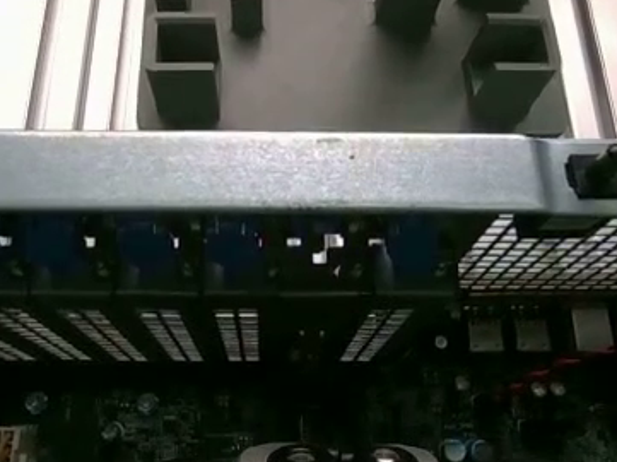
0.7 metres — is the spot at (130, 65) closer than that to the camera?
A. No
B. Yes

B.

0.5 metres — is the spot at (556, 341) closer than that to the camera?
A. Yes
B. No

A.

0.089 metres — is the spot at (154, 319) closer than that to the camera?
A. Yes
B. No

B.

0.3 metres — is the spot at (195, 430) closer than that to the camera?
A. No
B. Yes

B.

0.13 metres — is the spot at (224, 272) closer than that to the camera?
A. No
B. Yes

A.

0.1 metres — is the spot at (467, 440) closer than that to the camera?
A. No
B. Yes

A.

